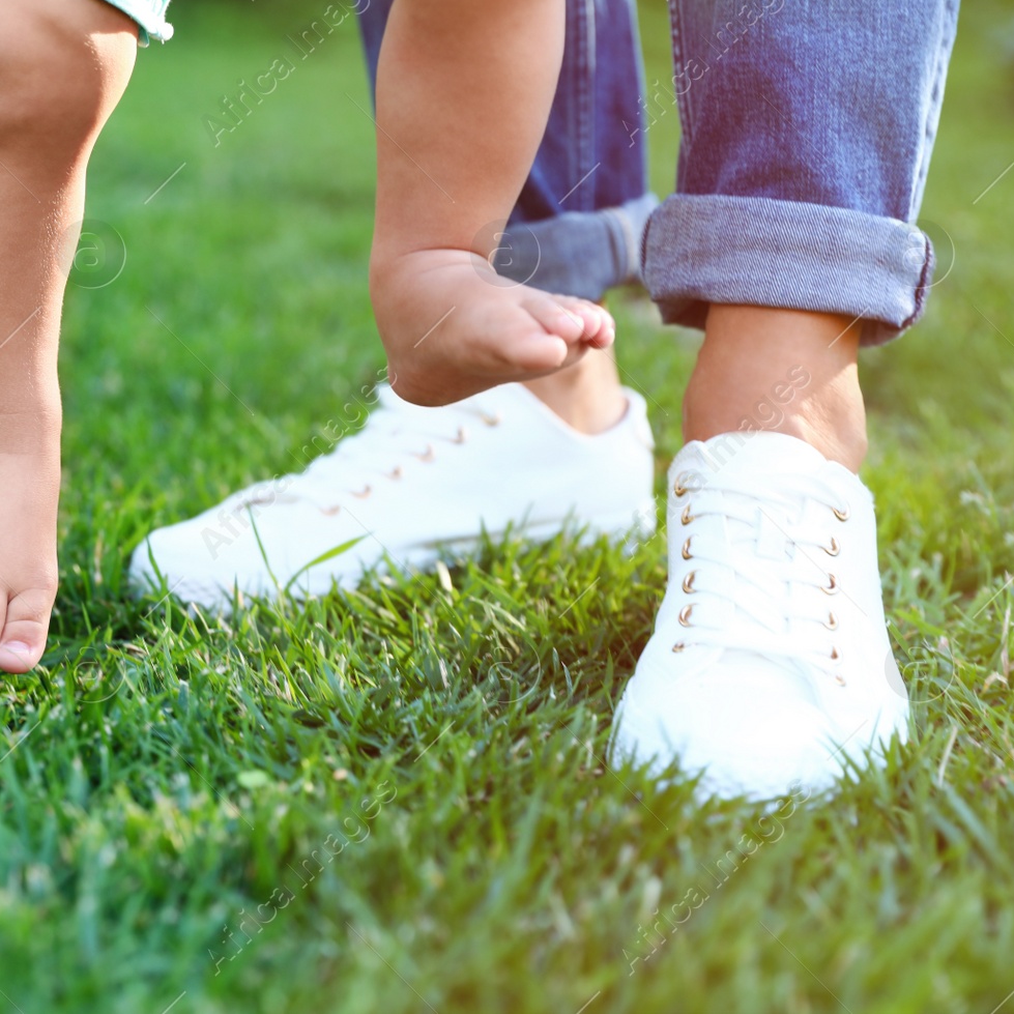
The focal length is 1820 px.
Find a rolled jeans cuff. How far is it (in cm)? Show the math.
Position in the image: (786, 260)
Endpoints: (643, 248), (928, 277)
Size in the image = sqrt((928 - 643)^2 + (277 - 248)^2) = 286 px
Actual size ≈ 12.7 cm
Depth = focal length * actual size / size in the image = 1820 * 12.7 / 286 = 80.8 cm
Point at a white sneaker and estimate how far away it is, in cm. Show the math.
Position in the image: (410, 499)
Endpoints: (132, 563), (654, 439)
Size in the image = sqrt((654 - 132)^2 + (563 - 439)^2) = 537 px
Actual size ≈ 28.6 cm
Depth = focal length * actual size / size in the image = 1820 * 28.6 / 537 = 96.9 cm
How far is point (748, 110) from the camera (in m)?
0.81
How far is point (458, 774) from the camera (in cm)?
71.7
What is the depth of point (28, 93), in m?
0.78
